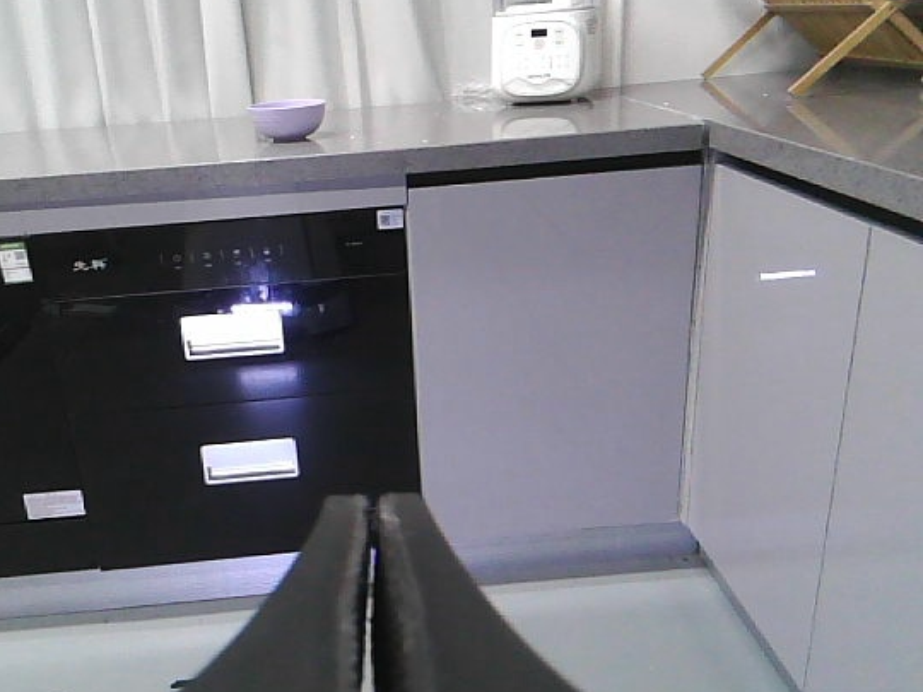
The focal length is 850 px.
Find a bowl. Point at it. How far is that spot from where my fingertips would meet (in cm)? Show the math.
Where the fingertips would meet: pixel (374, 558), depth ≈ 12.0 cm
Bowl: pixel (286, 120), depth ≈ 144.0 cm
Forward = object depth - fingertip depth = 144.0 - 12.0 = 132.0 cm
Right of the fingertips ≈ -14.9 cm
Down from the fingertips ≈ -41.3 cm
Total distance = √(forward² + right² + down²) = √(132.0² + (-14.9)² + (-41.3)²) = 139.1 cm
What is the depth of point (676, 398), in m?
1.459
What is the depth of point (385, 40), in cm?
183.9
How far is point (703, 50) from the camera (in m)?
1.854
